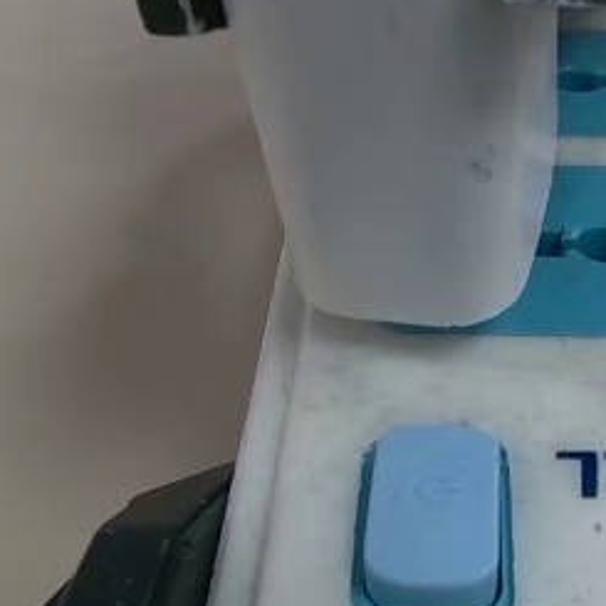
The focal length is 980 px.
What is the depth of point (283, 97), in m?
0.08
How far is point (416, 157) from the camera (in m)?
0.08
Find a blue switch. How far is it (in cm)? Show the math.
Position in the image: (436, 493)
Opposite edges: (359, 525), (505, 525)
Apparent span = 505 - 359 = 146 px
Actual span ≈ 1.2 cm
Depth = focal length × actual span / apparent span = 980 × 1.2 / 146 = 8.1 cm
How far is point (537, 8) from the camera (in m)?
0.07
